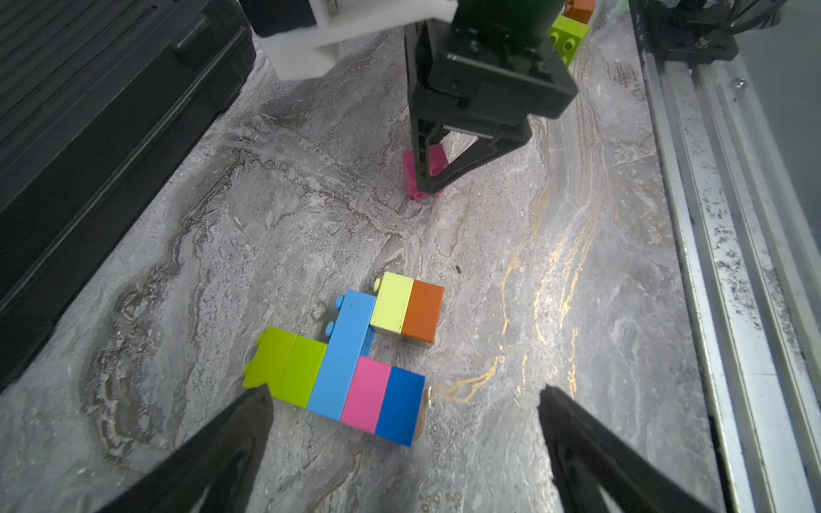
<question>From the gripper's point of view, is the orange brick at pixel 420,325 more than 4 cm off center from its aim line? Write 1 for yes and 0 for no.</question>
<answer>0</answer>
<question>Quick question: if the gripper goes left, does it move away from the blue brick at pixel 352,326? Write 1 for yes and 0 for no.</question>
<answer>0</answer>
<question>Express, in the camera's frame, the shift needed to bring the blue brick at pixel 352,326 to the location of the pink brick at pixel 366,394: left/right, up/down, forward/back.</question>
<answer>1.0 cm right, then 3.0 cm down, then 1.4 cm back</answer>
